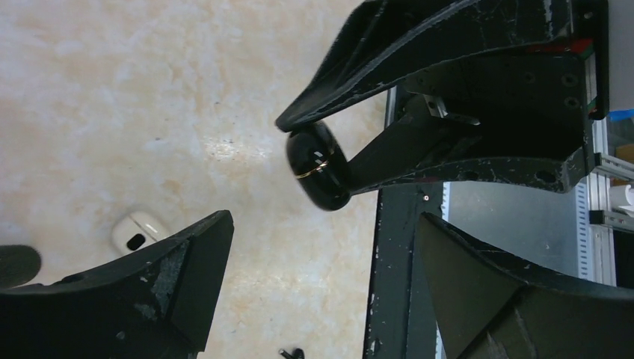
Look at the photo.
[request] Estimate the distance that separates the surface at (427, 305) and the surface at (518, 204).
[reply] 27.4 cm
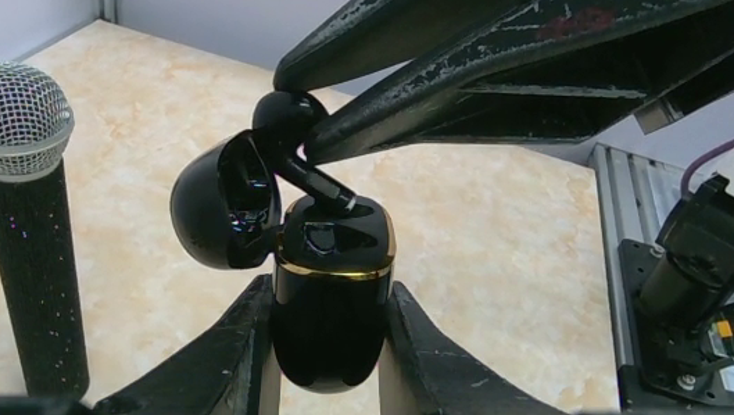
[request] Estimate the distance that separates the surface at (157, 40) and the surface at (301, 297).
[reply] 80.2 cm
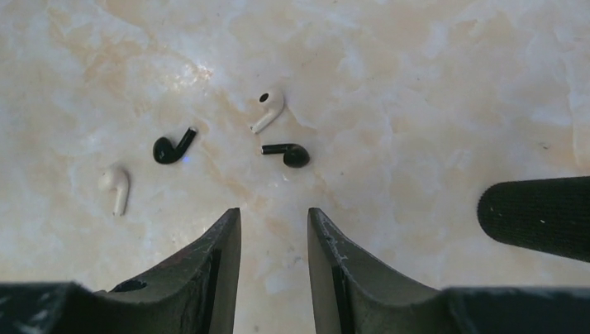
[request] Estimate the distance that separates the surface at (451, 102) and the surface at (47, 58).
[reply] 27.7 cm
